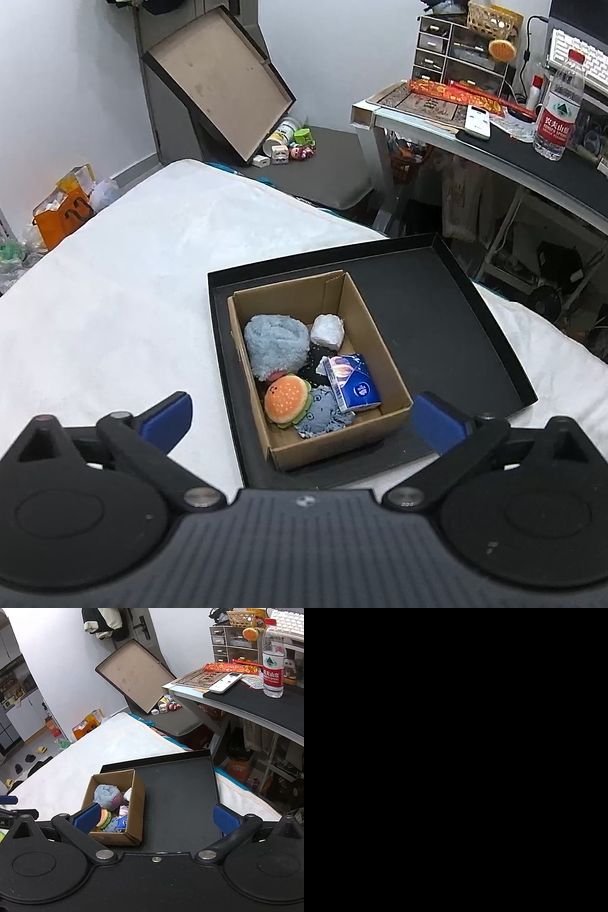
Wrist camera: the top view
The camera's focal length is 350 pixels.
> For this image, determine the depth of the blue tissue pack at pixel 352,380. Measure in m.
0.414 m
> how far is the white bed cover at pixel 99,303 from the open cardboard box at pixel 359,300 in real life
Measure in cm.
44.6 cm
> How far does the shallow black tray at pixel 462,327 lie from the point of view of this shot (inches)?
20.3 in
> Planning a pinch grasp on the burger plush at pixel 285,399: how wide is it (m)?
0.053 m
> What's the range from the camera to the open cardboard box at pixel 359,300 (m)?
0.423 m
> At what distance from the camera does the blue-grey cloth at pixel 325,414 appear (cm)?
40.3 cm
